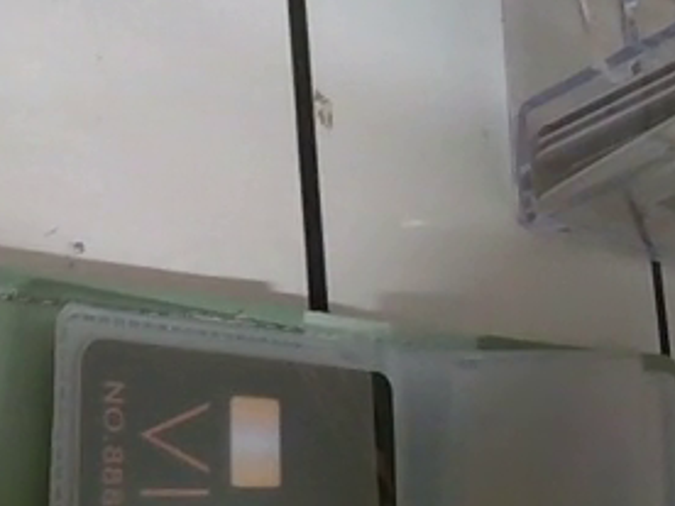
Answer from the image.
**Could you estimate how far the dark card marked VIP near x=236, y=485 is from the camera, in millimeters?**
116 mm

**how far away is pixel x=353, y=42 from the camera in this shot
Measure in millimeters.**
159 mm

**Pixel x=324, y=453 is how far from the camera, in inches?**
5.1 in

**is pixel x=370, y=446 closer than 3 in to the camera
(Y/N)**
N

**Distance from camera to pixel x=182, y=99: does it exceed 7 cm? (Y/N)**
Y

